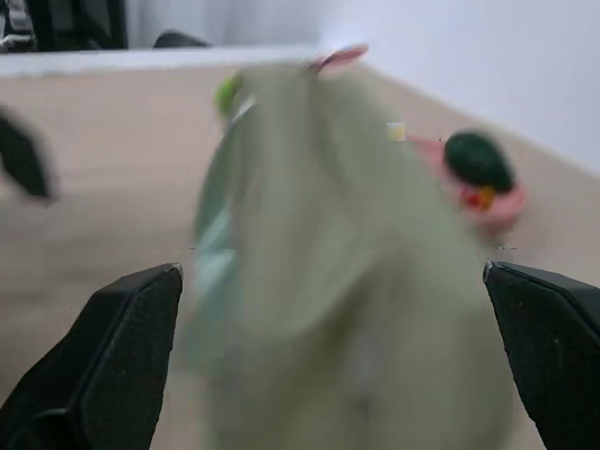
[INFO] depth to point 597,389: 66 millimeters
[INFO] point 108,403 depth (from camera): 63 millimeters
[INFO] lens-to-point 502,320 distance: 96 millimeters
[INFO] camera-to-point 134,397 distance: 72 millimeters
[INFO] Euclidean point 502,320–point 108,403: 79 millimeters
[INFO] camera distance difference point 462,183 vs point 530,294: 396 millimeters
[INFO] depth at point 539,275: 84 millimeters
